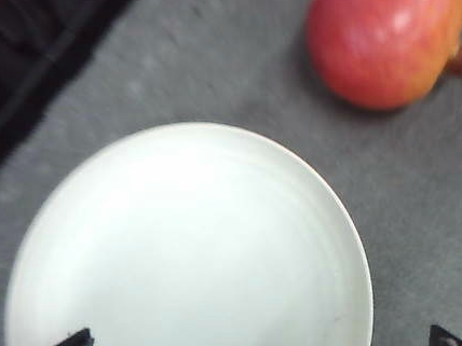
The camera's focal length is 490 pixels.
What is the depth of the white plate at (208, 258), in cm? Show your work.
Actual size ≈ 20.5 cm
Edges: (8, 303), (371, 303)
Apparent size = 371 − 8 = 363 px
Depth = focal length × actual size ÷ apparent size = 490 × 20.5 ÷ 363 = 27.7 cm
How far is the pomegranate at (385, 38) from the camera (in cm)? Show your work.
Actual size ≈ 7.6 cm
Edges: (308, 38), (460, 38)
Apparent size = 460 − 308 = 152 px
Depth = focal length × actual size ÷ apparent size = 490 × 7.6 ÷ 152 = 24.5 cm
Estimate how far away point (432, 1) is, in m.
0.231
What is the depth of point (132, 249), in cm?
29.6
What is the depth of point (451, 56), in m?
0.254
